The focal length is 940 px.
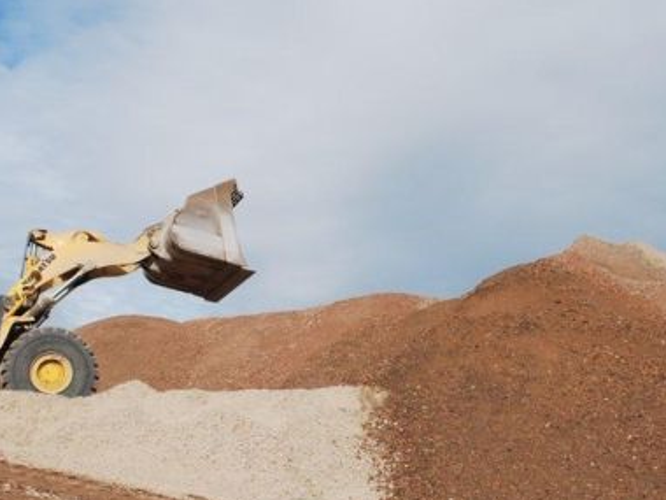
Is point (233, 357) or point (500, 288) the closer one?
point (500, 288)

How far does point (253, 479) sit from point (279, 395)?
133 inches

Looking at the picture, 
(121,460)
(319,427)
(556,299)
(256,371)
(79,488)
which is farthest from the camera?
(256,371)

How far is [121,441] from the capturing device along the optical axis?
1381cm

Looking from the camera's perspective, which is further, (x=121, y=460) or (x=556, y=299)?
(x=556, y=299)

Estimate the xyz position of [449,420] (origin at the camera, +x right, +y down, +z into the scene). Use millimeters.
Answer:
(1965, 2876, 15793)

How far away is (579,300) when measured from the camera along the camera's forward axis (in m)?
18.9

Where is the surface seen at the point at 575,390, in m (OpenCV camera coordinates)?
(4.10, 2.38, 15.95)

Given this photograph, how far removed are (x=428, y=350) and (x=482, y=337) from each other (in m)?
1.10

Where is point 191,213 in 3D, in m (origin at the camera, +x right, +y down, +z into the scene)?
(-2.30, -0.59, 15.32)

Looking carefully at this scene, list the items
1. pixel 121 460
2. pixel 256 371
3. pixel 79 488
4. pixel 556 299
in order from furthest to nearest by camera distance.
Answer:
1. pixel 256 371
2. pixel 556 299
3. pixel 121 460
4. pixel 79 488

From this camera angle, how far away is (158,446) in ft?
45.7

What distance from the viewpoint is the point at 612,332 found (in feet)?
57.8

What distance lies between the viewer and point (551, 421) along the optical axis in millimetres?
15221

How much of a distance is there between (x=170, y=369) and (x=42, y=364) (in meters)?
9.83

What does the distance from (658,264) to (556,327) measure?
622cm

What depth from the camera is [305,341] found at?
79.2 ft

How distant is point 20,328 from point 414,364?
7326 millimetres

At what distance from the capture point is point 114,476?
40.9 feet

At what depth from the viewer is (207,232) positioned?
1526 centimetres

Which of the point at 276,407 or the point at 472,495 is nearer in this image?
the point at 472,495

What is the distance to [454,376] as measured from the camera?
1712cm

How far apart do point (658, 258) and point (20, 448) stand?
54.1 feet
